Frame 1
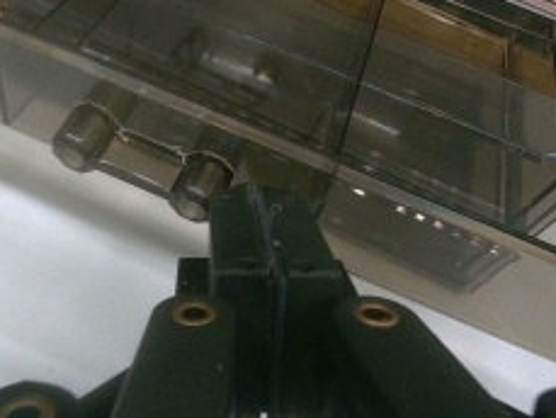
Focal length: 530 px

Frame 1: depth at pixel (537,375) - 0.208 m
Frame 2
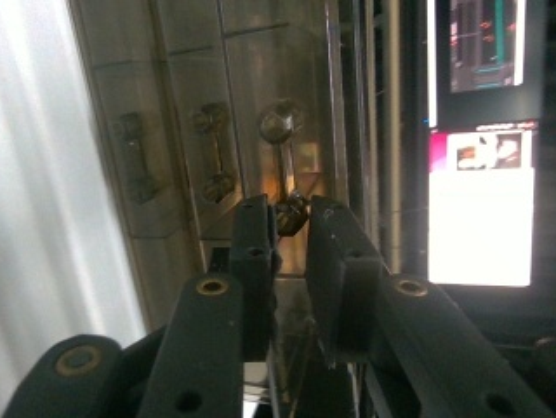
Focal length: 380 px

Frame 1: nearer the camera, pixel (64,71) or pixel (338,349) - pixel (338,349)
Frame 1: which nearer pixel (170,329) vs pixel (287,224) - pixel (170,329)
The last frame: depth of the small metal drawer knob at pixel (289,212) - 0.114 m
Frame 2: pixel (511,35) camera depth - 1.476 m
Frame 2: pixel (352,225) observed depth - 0.090 m
